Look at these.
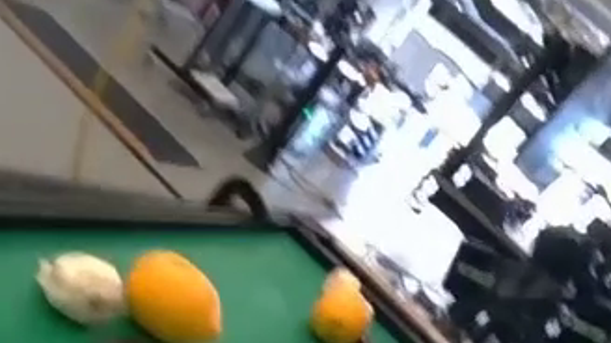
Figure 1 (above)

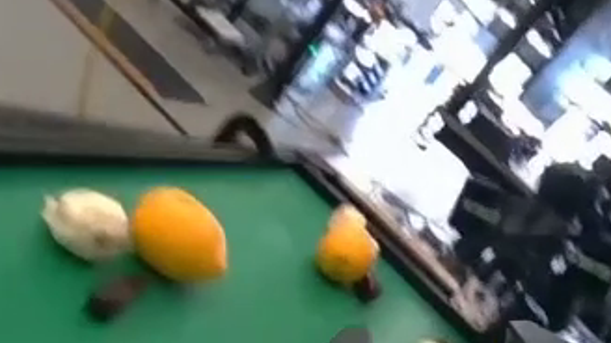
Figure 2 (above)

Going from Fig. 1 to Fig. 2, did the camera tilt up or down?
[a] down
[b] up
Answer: a
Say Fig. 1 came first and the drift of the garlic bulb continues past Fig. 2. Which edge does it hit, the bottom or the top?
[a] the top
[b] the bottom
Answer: a
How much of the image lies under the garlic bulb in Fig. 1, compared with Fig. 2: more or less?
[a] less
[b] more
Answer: a
